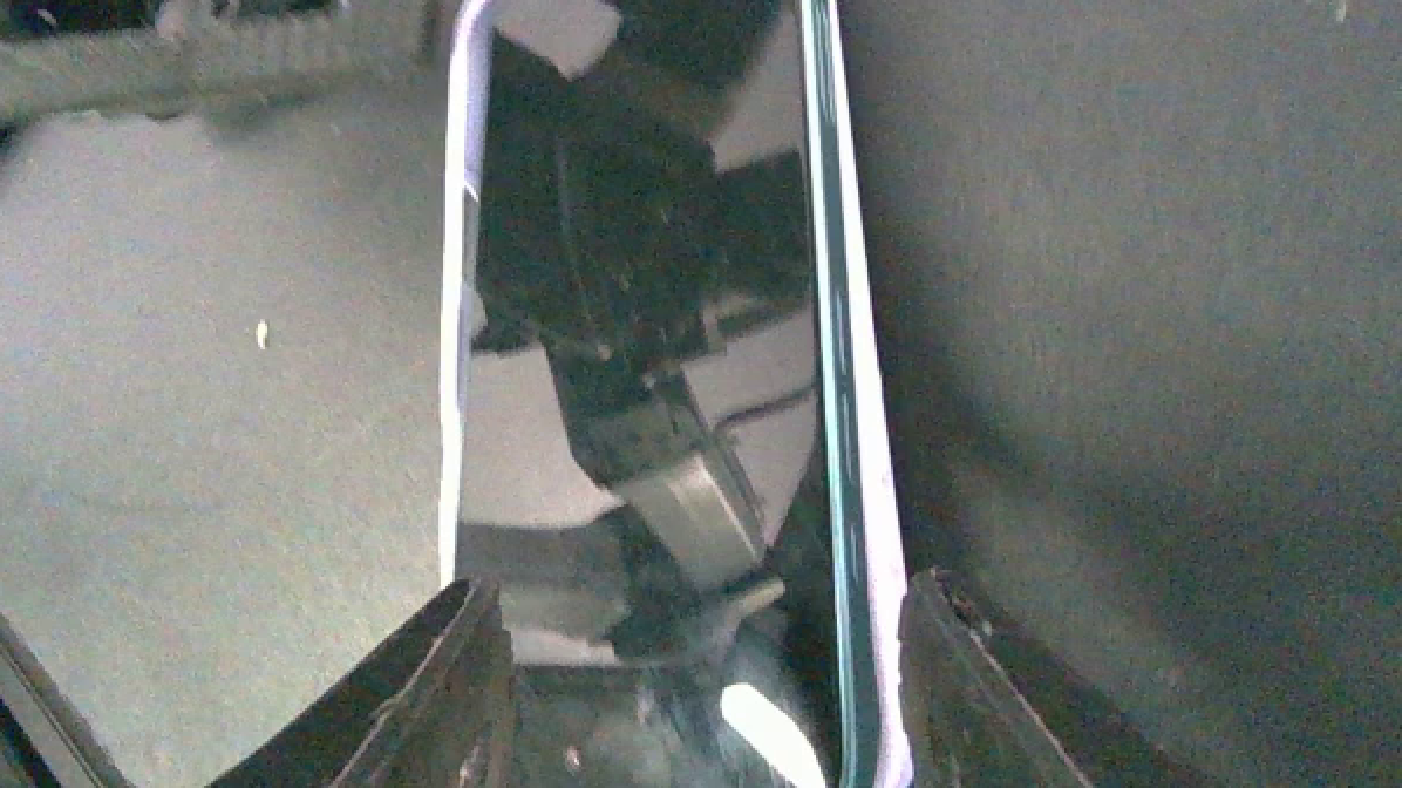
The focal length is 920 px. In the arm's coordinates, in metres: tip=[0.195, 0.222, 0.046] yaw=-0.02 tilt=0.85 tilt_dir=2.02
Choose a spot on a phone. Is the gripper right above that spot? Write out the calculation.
Phone: pixel (671, 465)
Going straight down, the gripper lands at: (780, 614)
Error right in the image: about -0.015 m
Error up in the image: about 0.019 m
Image right, in the arm's axes = (cos(yaw), sin(yaw)) = (cos(-0.02), sin(-0.02)) = (1.000, -0.020)
Image up, in the arm's axes = (-sin(yaw), cos(yaw)) = (0.020, 1.000)
Move = error right * image right + error up * image up = -0.015 * (1.000, -0.020) + 0.019 * (0.020, 1.000) = (-0.015, 0.019) m
Target = tip + move = (0.195, 0.222) + (-0.015, 0.019) = (0.180, 0.241) m
Distance to move = sqrt((-0.015)^2 + 0.019^2) = 0.024 m
Lined up (within 0.02 m)? 0.024 >= 0.02, so no
